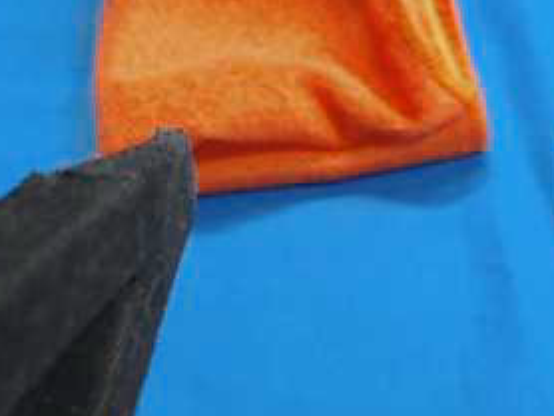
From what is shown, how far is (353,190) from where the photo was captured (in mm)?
451

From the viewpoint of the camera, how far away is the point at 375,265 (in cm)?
42.6

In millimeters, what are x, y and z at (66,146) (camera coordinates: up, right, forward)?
(23, -78, 477)

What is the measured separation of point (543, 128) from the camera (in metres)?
0.463

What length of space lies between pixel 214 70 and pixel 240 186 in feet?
0.157

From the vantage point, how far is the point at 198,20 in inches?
19.78

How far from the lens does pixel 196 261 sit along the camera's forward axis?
1.429 feet

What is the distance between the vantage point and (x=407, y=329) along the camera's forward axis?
40.6 cm

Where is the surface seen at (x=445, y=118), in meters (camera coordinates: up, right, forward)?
(0.031, 0.059, 0.444)

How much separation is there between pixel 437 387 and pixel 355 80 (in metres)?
0.125

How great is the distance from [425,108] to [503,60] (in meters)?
0.065

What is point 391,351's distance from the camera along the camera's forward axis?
0.401m

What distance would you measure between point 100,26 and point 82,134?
0.162 feet

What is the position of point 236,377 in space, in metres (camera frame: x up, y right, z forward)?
(-0.053, -0.013, 0.401)

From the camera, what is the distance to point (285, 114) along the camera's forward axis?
449 mm

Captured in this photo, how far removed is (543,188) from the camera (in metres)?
0.443

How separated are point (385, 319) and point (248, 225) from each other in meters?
0.064
